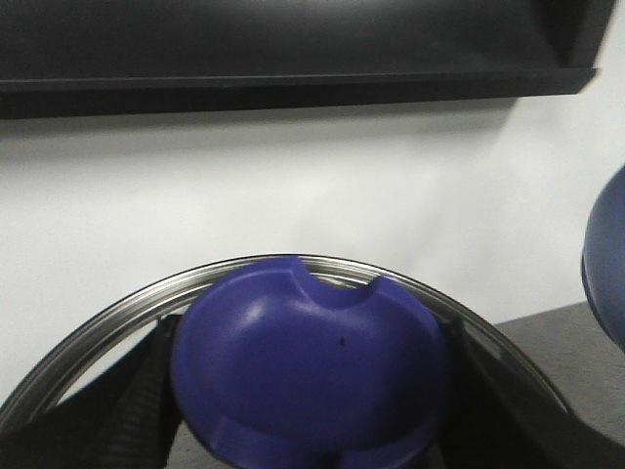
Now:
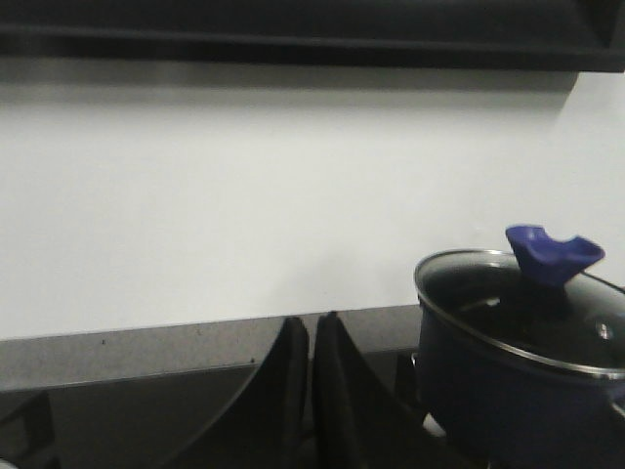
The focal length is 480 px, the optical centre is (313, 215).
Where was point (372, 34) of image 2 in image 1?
[262, 70]
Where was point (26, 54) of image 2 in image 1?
out of view
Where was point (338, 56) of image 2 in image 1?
[213, 105]
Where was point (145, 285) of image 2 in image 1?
out of view
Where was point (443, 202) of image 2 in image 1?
[368, 250]
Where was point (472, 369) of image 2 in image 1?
out of view
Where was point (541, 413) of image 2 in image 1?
out of view
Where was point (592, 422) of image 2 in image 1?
out of view
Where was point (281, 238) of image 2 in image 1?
hidden
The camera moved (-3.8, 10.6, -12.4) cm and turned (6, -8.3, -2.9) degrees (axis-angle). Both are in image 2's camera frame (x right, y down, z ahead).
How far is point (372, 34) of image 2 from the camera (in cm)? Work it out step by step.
Same point in image 1: (262, 70)
Lens distortion: small
Corrected for the turn = (262, 70) rotated by (-6, 8.3, 2.9) degrees = (338, 123)
Shift in y = 123 - 34 = 89 px
Pixels from centre = 123 - 215 = -92 px
Depth = (focal length × move down - pixels from centre × move ahead) / shift = (480 × 10.6 - (-92) × (-12.4)) / 89 = (5088 - 1140.8) / 89 = 3947.2 / 89 = 44.4 cm
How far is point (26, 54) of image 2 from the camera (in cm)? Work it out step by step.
Same point in image 1: out of view, so can't triangulate
Depth ≈ 39.0 cm
